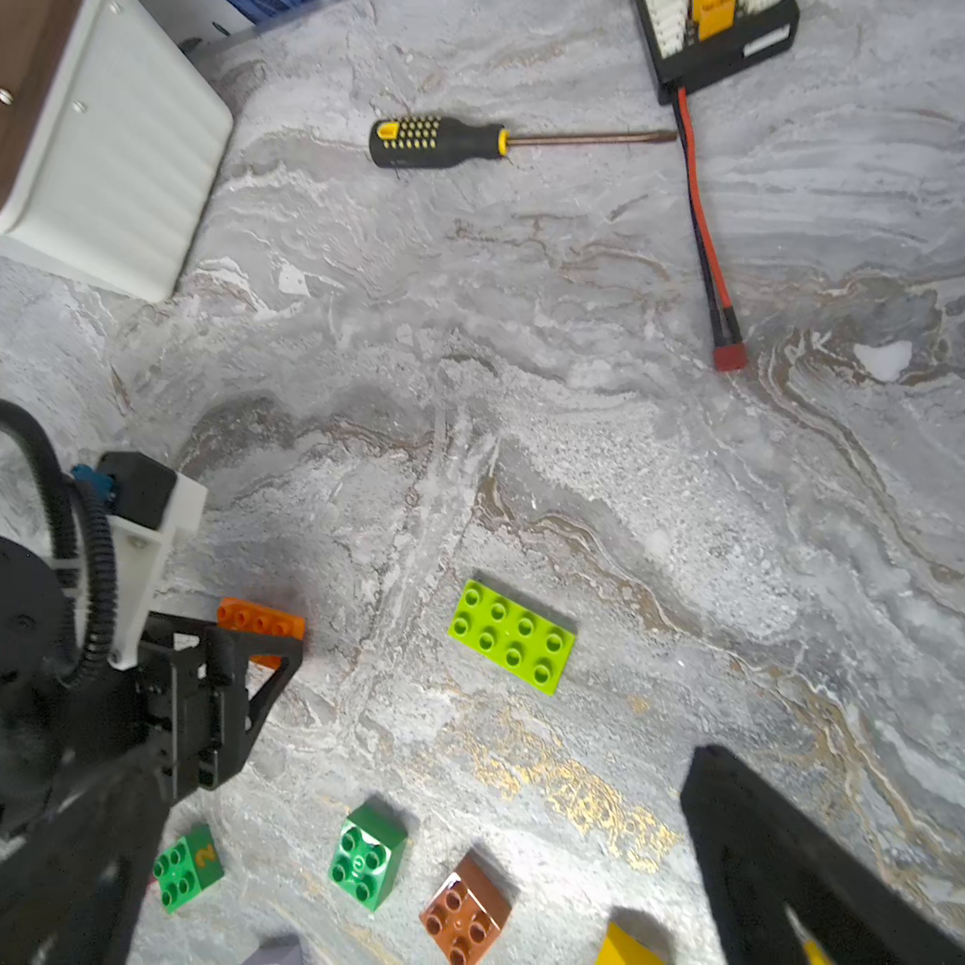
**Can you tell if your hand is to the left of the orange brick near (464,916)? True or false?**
true

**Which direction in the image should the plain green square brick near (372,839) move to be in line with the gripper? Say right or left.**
right

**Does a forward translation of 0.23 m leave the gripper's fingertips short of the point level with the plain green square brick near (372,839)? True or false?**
false

